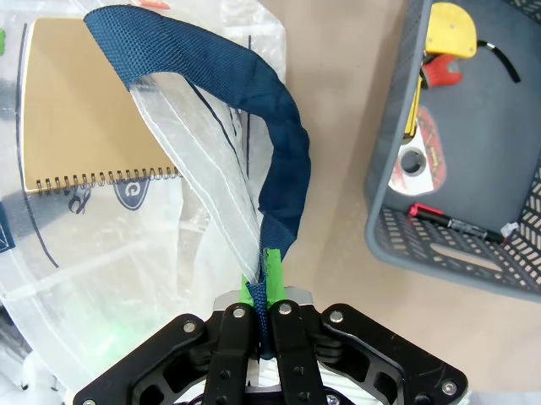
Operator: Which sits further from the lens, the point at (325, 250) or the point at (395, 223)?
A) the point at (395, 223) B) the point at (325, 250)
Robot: B)
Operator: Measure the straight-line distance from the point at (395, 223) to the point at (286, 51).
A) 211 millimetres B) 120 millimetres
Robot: A)
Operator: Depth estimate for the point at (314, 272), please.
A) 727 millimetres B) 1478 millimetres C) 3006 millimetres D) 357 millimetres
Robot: D)
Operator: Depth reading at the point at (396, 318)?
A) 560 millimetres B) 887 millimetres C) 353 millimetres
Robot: C)
